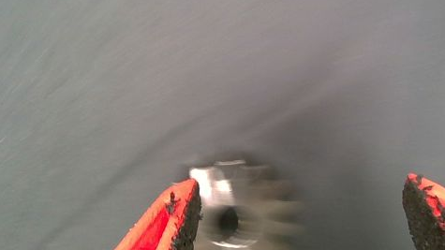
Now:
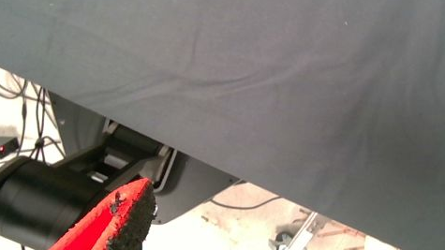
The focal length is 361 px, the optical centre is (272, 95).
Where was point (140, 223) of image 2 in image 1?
on the gripper
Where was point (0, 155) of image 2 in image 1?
out of view
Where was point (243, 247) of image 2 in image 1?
out of view
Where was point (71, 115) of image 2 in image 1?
out of view
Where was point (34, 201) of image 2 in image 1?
out of view
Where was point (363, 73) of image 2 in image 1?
out of view
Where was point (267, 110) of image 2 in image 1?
out of view
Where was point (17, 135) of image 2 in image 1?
out of view
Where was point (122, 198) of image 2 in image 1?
on the gripper
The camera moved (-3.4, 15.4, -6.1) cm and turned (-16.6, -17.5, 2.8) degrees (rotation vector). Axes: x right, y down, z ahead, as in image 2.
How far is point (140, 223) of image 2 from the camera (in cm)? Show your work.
In image 1: it moves with the camera, so can't triangulate
Estimated depth ≈ 8.7 cm
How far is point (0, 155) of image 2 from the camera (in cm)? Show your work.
In image 1: out of view, so can't triangulate
Estimated depth ≈ 119.6 cm
